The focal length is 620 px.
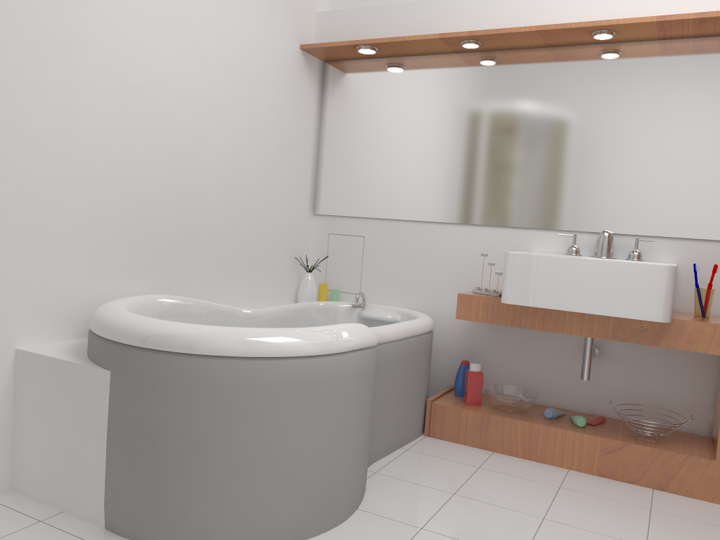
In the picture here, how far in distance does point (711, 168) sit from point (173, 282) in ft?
7.91

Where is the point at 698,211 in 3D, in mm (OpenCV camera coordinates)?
(1504, -261, 2769)

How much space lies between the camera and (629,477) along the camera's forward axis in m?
2.60

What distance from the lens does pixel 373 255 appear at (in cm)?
352

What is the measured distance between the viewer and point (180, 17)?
8.53 feet

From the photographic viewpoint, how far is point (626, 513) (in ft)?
7.56

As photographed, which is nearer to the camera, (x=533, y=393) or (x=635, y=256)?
(x=635, y=256)

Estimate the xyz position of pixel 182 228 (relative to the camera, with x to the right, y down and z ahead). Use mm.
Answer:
(-777, -180, 2730)

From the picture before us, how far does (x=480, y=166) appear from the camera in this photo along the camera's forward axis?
3.22 metres

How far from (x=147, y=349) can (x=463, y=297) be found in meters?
1.55

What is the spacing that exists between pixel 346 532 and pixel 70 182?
1.53 m

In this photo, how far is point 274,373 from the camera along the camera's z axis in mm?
1822

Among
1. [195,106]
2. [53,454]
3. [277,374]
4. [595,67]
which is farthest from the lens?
[595,67]

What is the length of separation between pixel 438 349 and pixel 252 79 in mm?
1690

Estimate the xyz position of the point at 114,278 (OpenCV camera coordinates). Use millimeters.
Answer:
(-956, 34, 2425)

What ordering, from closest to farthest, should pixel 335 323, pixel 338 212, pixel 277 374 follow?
pixel 277 374, pixel 335 323, pixel 338 212

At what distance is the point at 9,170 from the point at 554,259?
6.60ft

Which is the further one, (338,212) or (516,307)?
(338,212)

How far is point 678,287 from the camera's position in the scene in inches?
111

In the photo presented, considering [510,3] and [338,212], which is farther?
[338,212]

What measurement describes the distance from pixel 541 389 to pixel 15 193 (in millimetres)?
2447

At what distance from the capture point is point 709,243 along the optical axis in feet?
9.06

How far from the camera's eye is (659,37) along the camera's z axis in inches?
110
